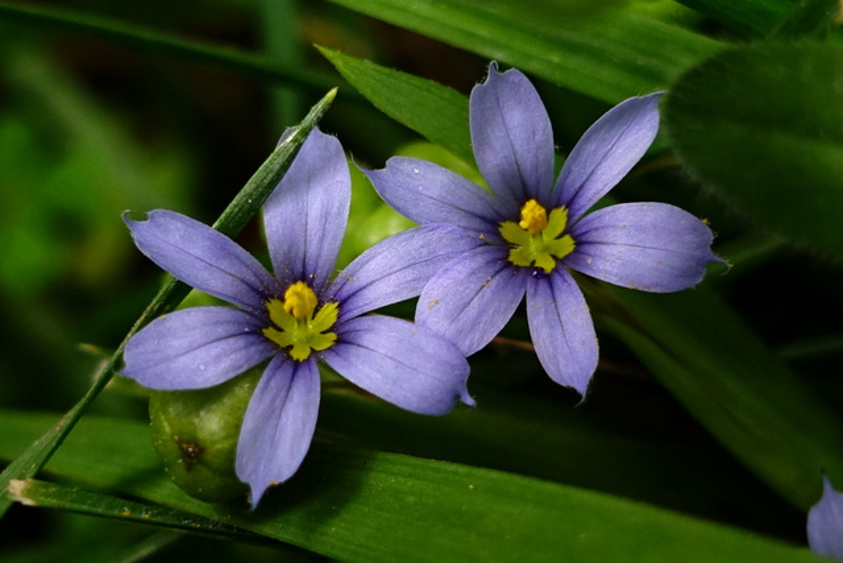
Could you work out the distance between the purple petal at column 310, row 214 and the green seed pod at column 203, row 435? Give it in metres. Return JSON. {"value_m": 0.010}
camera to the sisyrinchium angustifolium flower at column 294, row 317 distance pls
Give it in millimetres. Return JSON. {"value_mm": 54}
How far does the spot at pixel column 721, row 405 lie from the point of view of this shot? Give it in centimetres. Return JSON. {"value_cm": 5.7}
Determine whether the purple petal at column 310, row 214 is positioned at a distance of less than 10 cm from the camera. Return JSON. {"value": true}
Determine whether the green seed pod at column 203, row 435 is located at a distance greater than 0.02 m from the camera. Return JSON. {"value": true}
